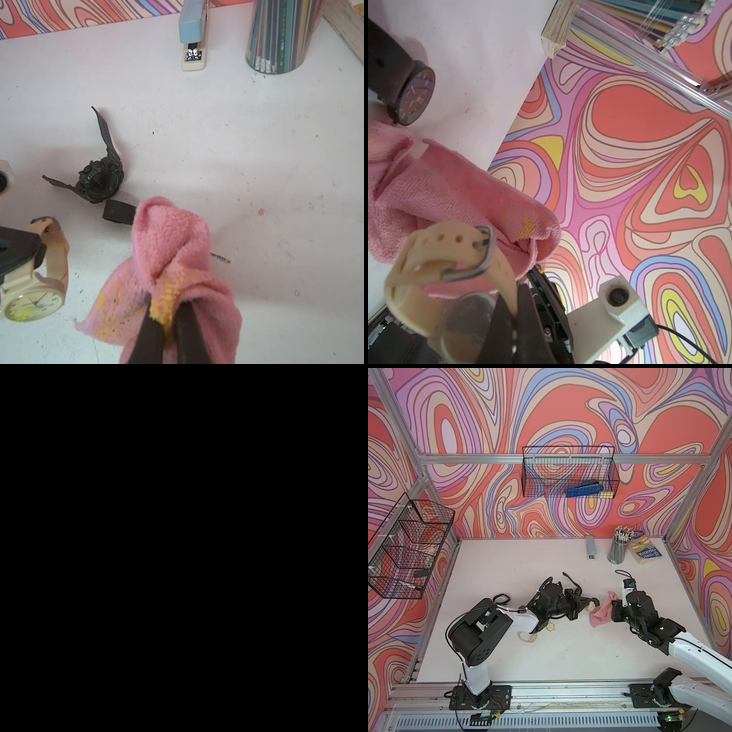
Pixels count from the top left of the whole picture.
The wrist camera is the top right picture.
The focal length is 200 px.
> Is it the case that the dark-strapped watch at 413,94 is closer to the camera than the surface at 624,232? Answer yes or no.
Yes.
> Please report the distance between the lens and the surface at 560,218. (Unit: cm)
It's 63 centimeters away.
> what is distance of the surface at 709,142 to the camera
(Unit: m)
0.68 meters, roughly.
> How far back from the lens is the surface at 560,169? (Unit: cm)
62 centimeters.
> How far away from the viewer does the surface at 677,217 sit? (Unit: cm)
Somewhere near 67 centimeters.
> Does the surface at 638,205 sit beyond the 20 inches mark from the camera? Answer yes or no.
Yes.
